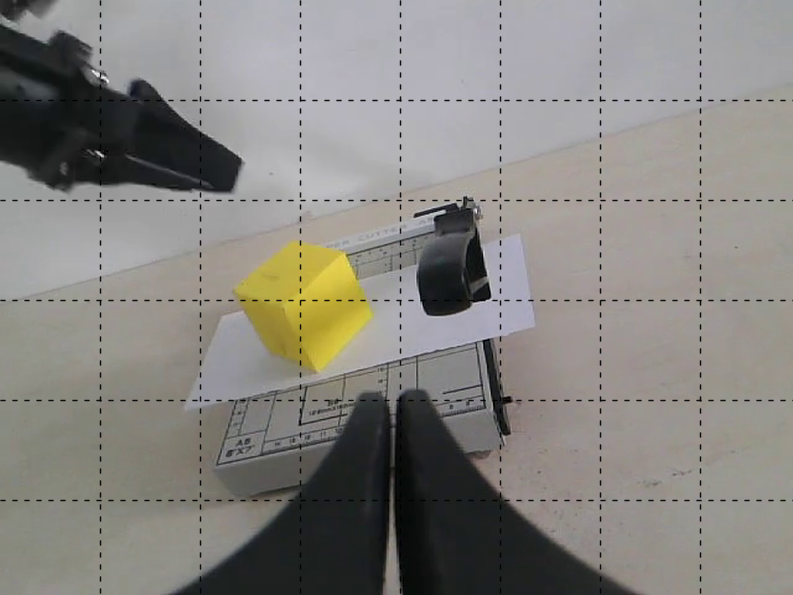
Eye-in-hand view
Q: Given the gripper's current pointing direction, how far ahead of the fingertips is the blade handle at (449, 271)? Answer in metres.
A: roughly 0.103 m
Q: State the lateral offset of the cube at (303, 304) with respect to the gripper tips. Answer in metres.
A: 0.055 m left
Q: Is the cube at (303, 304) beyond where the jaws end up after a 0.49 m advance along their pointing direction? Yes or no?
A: no
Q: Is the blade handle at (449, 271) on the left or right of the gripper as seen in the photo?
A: right
